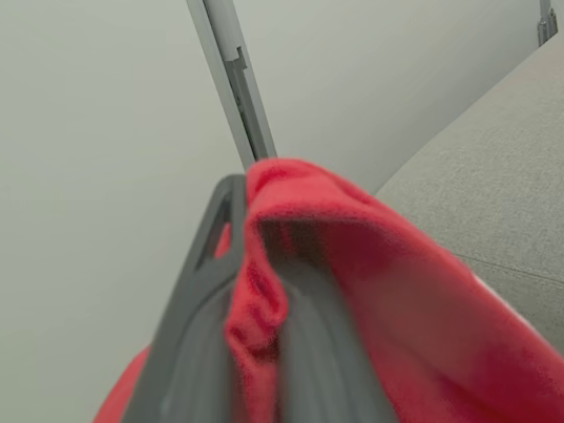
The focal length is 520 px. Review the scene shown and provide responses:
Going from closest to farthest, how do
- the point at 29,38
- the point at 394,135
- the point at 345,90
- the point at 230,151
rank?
the point at 29,38 → the point at 230,151 → the point at 345,90 → the point at 394,135

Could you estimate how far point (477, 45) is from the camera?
3.998 feet

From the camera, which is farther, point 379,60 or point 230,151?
point 379,60

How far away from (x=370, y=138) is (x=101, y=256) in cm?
56.7

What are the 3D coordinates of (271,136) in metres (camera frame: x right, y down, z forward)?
(-0.015, -0.122, 0.825)

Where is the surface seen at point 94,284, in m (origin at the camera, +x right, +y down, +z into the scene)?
(-0.238, 0.092, 0.661)

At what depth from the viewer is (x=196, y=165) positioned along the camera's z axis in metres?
0.74

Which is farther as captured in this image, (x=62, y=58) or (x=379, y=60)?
(x=379, y=60)

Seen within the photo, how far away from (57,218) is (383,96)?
2.164 ft

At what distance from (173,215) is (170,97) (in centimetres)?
16.6

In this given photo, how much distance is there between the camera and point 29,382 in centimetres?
63.0

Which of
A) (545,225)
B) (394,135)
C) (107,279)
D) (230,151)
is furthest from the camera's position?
(394,135)

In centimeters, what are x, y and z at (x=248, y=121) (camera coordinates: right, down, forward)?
(-5.0, -14.2, 78.8)

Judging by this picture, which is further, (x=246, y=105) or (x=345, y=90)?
(x=345, y=90)

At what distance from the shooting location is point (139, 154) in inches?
26.25

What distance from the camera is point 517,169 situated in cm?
52.0

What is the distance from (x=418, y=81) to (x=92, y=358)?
81.5 cm

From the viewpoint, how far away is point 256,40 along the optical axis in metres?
0.76

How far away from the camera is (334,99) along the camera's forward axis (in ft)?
2.98

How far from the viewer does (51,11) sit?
55.3 cm

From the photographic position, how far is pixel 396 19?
98.4cm

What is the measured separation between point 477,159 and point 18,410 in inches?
23.98

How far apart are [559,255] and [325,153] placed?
528 millimetres
